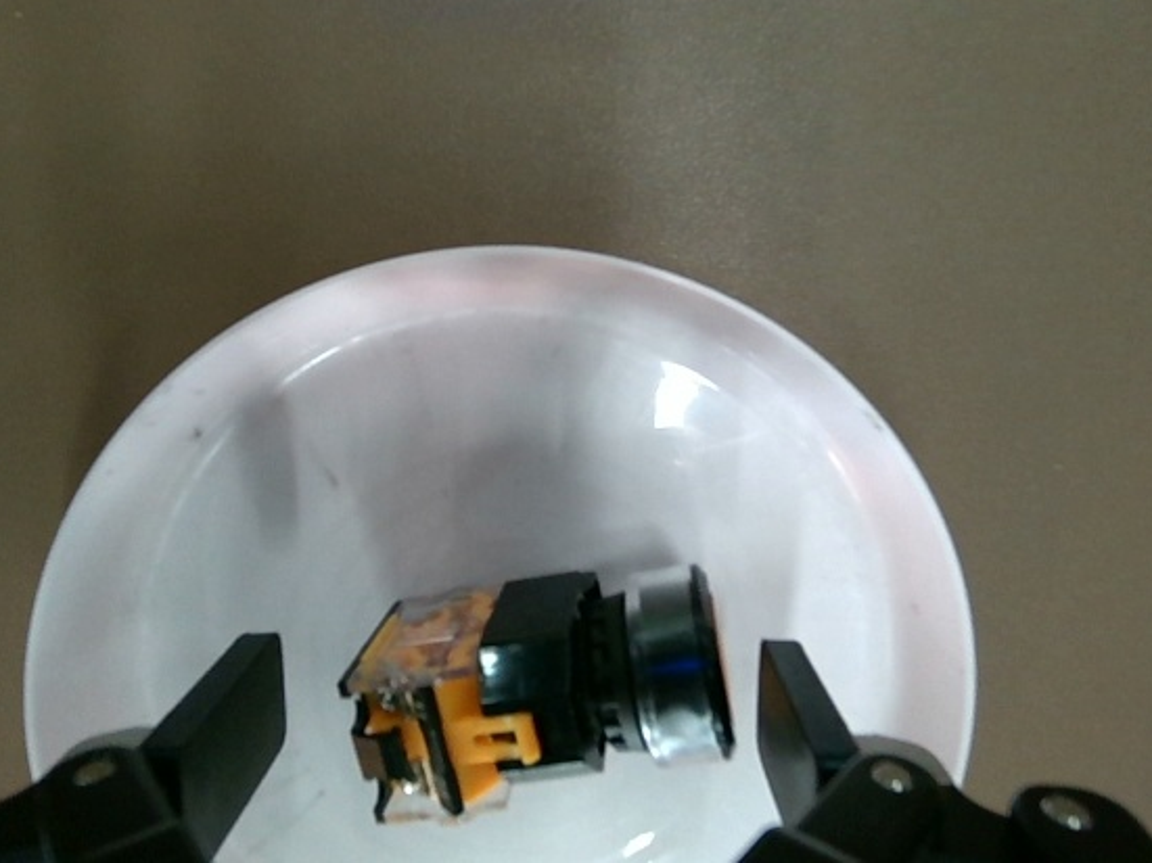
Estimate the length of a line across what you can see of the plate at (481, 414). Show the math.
True size ≈ 17.0 cm
Edges: (51, 554), (954, 554)
Apparent size = 954 − 51 = 903 px
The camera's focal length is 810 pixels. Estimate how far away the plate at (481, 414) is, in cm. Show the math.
Depth = focal length × true size / apparent size = 810 × 17.0 / 903 = 15.2 cm
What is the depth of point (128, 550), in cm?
15.7
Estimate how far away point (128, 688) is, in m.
0.162
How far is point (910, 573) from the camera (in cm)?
16.5
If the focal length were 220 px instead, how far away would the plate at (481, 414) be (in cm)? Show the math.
Depth = focal length × true size / apparent size = 220 × 17.0 / 903 = 4.1 cm
